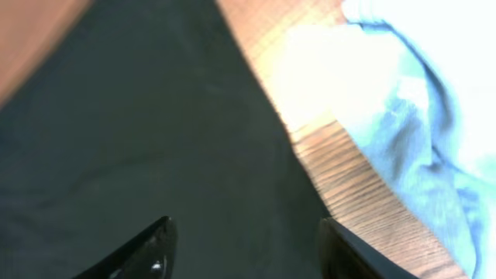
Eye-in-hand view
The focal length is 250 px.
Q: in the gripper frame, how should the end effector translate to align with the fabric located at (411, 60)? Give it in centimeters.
9.7 cm right / 5.2 cm up
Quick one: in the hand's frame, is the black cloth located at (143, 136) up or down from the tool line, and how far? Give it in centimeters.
4.0 cm down
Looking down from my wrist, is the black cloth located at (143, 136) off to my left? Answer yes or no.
yes
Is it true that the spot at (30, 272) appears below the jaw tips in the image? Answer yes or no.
yes
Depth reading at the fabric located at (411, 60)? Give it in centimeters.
14.7 cm
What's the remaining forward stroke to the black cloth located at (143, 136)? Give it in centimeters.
17.6 cm
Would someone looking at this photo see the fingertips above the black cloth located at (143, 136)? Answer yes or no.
no
